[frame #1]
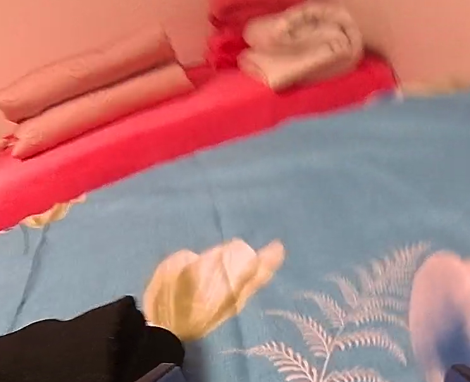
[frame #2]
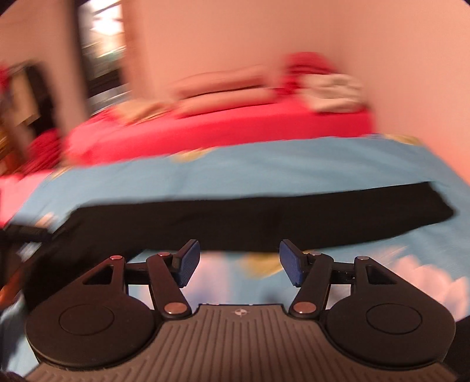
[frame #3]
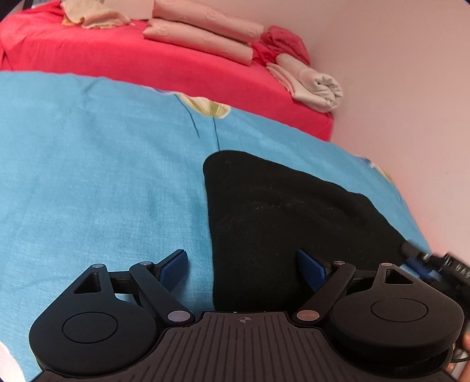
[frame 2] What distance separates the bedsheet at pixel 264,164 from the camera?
44 cm
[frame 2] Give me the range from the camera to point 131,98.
148 cm
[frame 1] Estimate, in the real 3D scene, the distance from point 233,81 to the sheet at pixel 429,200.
93 cm
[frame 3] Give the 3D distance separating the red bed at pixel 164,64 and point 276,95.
43 cm
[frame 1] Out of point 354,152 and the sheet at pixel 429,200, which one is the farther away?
point 354,152
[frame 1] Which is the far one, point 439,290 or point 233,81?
point 233,81
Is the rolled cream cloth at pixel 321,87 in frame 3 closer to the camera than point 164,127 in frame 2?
yes
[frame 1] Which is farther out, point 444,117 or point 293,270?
point 444,117
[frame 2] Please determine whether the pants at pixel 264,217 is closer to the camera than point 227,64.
yes
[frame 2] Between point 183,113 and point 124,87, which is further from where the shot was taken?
point 124,87
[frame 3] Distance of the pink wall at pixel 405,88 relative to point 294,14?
86 cm
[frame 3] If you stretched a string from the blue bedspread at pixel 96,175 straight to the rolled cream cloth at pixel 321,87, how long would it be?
88 cm
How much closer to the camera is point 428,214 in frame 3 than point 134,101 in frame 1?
65 cm
